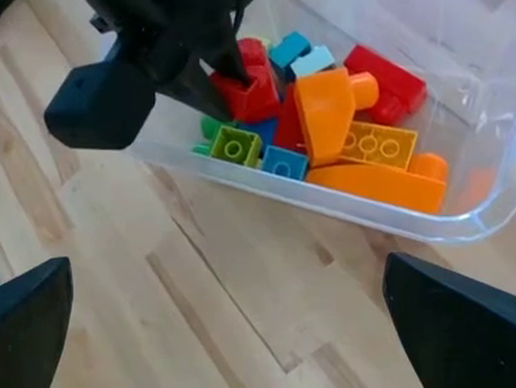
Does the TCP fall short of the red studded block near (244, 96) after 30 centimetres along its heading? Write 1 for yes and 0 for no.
0
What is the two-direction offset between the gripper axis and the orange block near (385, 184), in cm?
12.3 centimetres right; 4.2 centimetres down
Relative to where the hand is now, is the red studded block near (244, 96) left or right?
right
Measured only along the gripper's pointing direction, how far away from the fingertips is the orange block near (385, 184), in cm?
about 20.9 centimetres
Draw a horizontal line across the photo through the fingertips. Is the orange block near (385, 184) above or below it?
above
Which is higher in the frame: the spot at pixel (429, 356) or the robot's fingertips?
the robot's fingertips
